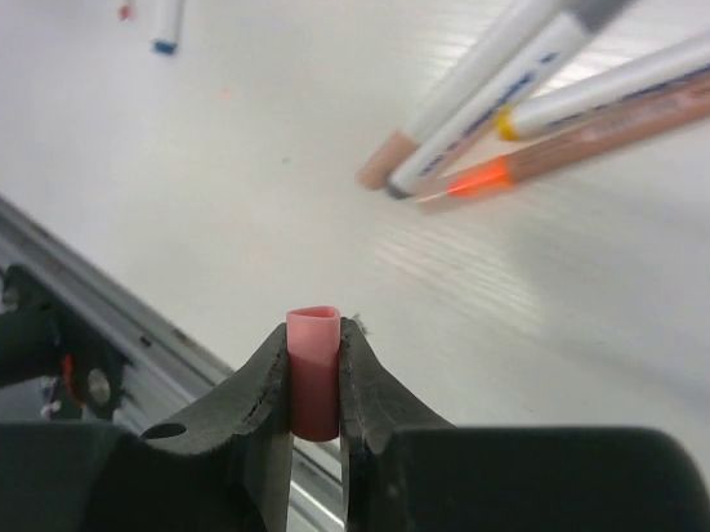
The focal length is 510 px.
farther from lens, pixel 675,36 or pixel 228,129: Pixel 228,129
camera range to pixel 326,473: 28 cm
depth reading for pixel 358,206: 24 cm
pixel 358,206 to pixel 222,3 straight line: 14 cm
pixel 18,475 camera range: 3 cm
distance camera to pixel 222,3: 27 cm
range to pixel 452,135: 20 cm
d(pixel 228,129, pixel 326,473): 20 cm
